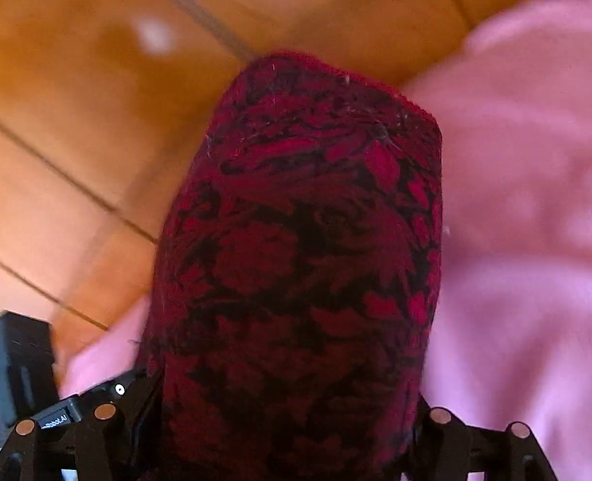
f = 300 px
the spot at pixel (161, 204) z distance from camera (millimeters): 554
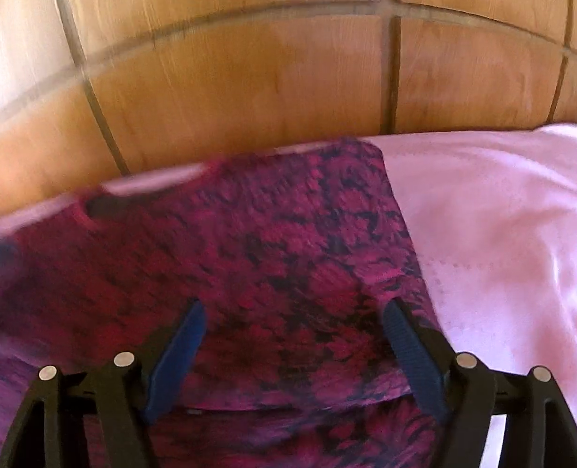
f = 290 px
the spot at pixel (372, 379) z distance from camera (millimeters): 112
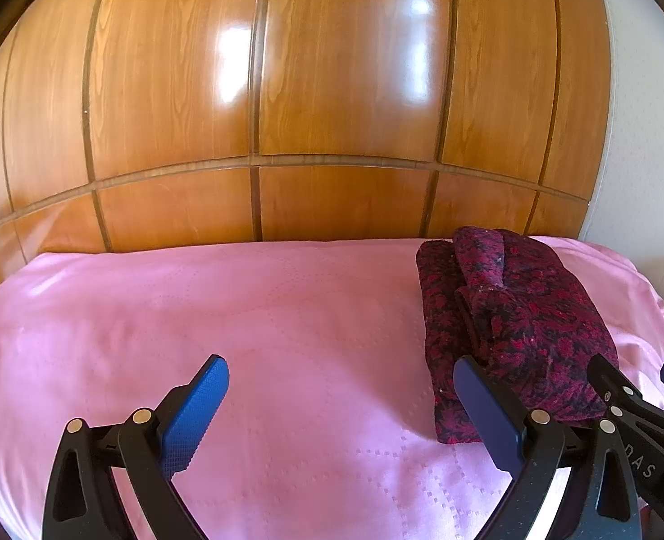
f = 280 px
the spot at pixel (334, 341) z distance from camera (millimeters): 293
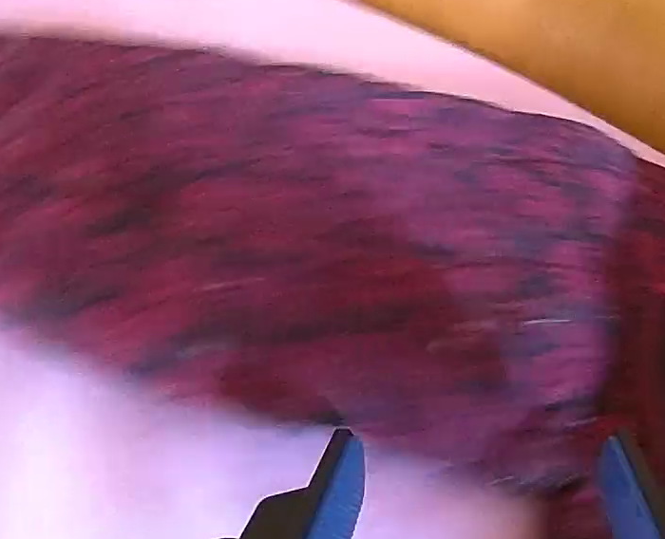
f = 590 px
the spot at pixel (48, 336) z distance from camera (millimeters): 155
